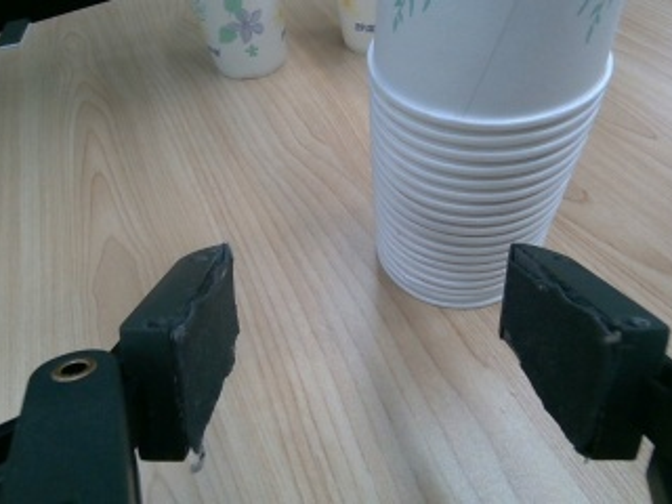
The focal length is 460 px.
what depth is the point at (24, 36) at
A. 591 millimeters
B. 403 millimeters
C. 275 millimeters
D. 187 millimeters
B
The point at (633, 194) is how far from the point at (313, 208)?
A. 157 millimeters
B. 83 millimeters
A
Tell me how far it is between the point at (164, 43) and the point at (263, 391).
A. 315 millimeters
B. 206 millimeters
A
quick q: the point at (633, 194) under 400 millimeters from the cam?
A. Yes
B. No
A
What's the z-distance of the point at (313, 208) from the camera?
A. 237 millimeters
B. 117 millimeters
A
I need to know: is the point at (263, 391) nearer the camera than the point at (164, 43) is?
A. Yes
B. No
A
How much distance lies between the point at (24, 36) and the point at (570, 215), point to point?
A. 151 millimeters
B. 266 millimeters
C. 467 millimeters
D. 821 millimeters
C
